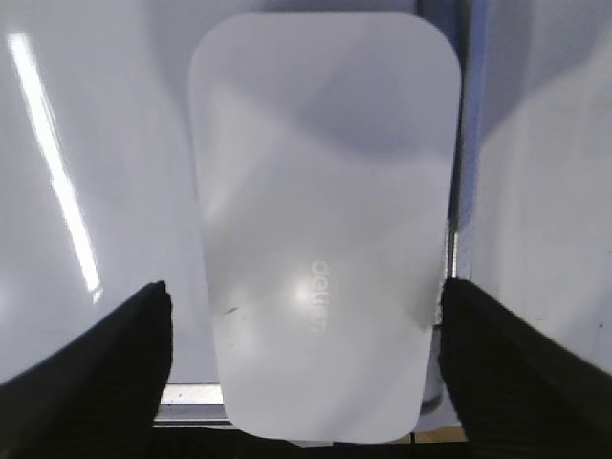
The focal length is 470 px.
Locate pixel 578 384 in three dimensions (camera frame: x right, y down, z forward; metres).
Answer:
(0.041, 0.026, 0.072)

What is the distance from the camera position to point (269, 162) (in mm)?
118

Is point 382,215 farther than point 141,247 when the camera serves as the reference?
No

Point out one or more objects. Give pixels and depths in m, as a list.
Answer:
- white eraser [325, 191]: 0.120 m

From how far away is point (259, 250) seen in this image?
126 millimetres

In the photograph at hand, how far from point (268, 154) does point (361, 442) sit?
102 mm

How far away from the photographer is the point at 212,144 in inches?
4.64

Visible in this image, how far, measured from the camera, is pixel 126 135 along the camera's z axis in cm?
15.6

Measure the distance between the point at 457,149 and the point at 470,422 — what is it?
0.083m

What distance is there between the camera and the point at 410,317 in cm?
13.4

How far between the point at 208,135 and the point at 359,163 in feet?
0.125

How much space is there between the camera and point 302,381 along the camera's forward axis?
0.474 ft

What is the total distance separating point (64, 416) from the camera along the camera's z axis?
69 millimetres

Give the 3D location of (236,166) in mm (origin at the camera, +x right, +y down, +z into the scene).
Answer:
(-18, -11, 119)

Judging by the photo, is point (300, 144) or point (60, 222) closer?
point (300, 144)

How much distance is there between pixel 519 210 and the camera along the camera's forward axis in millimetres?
161

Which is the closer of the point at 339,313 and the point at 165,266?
the point at 339,313

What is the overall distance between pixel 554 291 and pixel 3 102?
0.663ft
